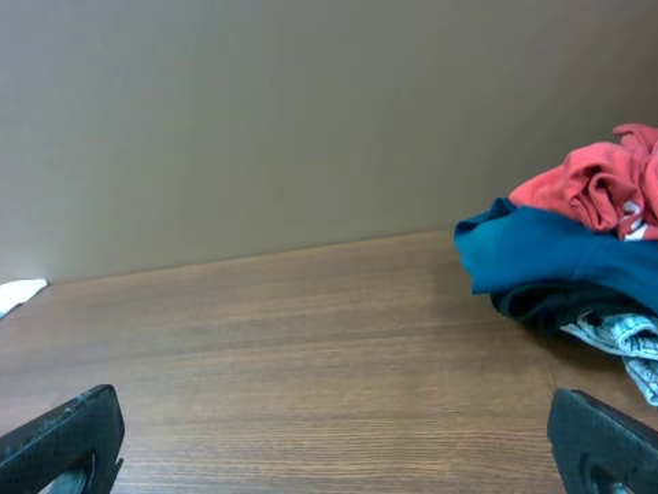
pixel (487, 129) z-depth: 54 centimeters
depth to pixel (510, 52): 49 centimeters
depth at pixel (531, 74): 50 centimeters
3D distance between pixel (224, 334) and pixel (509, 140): 41 centimeters
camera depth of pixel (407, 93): 53 centimeters
